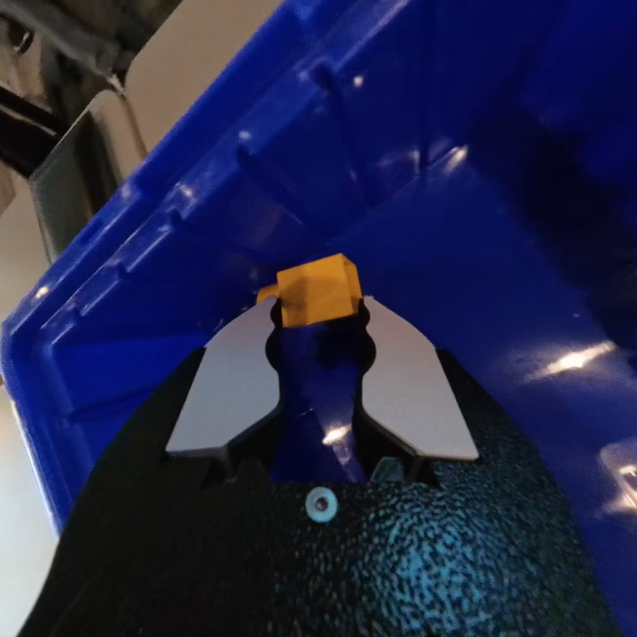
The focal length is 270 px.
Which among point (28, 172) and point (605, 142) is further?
point (28, 172)

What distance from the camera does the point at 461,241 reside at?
144mm

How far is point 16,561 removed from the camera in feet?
1.051

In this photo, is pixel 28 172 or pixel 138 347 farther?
pixel 28 172

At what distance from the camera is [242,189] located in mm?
95

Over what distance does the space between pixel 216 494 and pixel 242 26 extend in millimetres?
290

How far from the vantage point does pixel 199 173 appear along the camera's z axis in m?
0.088

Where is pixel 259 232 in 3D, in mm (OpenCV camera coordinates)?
(-27, -40, 123)

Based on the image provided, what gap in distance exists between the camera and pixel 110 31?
1098mm

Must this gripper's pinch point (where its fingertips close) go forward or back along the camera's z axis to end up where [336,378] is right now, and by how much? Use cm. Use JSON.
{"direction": "forward", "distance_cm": 2.7}

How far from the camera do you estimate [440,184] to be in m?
0.147

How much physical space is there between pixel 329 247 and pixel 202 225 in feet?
0.282

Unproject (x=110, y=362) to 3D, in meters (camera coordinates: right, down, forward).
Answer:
(-0.106, 0.022, 0.136)

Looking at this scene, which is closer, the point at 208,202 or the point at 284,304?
the point at 208,202

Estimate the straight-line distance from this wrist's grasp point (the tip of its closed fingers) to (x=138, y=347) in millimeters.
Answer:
106

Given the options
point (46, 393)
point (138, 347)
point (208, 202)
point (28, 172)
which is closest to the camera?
point (208, 202)

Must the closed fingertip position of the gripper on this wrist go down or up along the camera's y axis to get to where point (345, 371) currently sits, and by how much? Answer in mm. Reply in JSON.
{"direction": "down", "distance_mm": 42}

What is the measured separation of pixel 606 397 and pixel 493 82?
149 mm

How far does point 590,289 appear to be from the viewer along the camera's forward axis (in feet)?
0.410

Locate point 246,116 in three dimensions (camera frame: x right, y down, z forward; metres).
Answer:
(-0.022, -0.061, 0.081)

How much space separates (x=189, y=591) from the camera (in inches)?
1.57

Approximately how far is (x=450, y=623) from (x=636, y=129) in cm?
16.1

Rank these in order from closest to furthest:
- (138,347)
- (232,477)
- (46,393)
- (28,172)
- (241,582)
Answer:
(241,582) < (232,477) < (46,393) < (138,347) < (28,172)

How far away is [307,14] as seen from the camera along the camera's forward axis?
6.8cm

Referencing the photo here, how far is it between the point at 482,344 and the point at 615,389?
5.6cm

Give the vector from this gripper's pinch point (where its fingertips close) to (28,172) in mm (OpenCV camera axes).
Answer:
(-1442, -718, 1186)

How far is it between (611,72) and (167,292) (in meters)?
0.194
